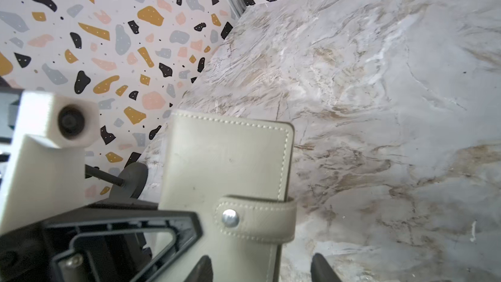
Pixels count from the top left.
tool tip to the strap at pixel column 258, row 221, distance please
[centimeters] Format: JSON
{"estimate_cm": 2.3}

